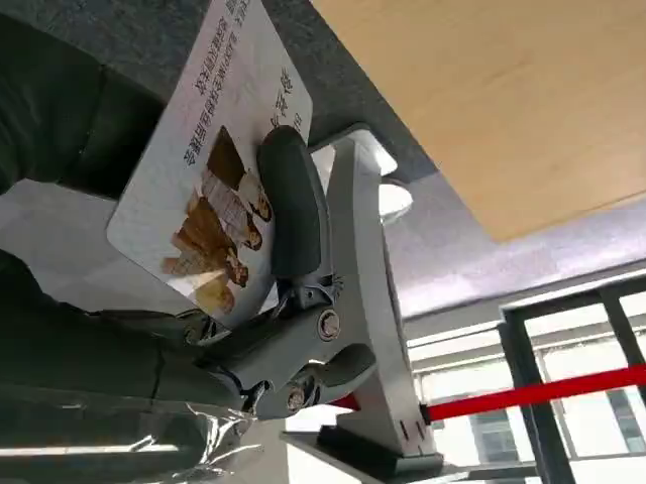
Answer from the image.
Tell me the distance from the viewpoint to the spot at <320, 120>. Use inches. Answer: 54.0 in.
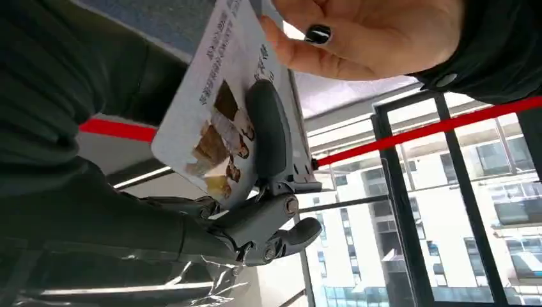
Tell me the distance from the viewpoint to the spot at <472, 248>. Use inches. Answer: 109.7 in.
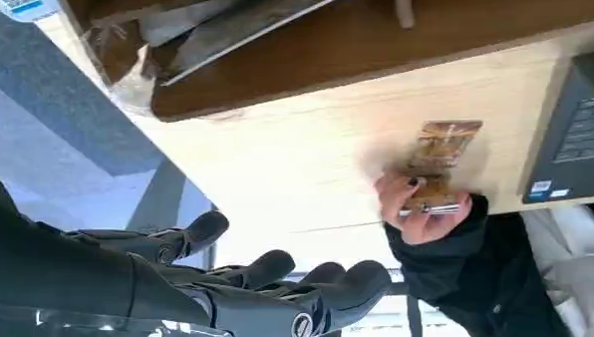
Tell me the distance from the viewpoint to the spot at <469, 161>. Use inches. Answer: 18.5 in.
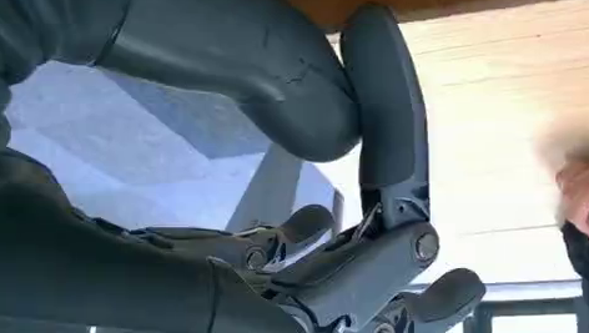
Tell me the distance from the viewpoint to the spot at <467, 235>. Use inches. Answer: 23.4 in.
